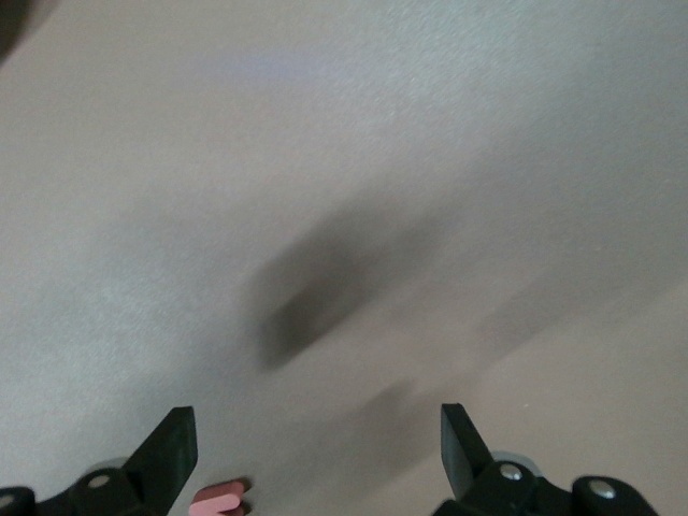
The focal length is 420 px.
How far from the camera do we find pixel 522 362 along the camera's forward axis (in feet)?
0.600

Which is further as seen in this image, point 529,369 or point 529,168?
point 529,369

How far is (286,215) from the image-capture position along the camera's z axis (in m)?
0.168

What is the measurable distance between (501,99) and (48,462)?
258mm

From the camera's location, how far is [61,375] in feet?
0.607

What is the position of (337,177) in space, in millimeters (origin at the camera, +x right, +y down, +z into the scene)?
(-4, -32, 165)

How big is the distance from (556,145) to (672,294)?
0.274 ft

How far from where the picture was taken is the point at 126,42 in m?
0.153

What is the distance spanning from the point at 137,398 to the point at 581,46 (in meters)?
0.234

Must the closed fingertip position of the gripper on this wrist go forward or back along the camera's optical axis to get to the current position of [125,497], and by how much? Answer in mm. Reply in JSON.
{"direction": "back", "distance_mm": 68}

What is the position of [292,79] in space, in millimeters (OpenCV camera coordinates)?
(-20, -68, 156)

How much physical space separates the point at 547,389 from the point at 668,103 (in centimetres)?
12.6

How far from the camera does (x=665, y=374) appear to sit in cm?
18.4

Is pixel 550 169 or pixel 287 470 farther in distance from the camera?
pixel 287 470

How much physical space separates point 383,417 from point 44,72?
19.6cm

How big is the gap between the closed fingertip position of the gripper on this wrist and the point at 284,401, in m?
0.030

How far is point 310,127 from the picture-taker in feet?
0.525

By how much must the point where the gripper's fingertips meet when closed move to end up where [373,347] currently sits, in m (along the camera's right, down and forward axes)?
(0.023, -0.021, 0.018)

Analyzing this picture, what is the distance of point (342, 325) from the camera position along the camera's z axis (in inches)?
7.05

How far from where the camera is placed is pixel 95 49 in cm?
15.4

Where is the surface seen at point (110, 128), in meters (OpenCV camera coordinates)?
(-0.092, -0.051, 0.160)

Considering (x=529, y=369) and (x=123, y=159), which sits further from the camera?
(x=529, y=369)

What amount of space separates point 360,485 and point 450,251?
12.0cm

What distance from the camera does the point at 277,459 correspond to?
0.195 metres

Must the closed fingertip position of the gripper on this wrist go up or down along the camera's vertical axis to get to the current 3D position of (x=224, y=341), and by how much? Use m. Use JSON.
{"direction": "up", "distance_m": 0.024}
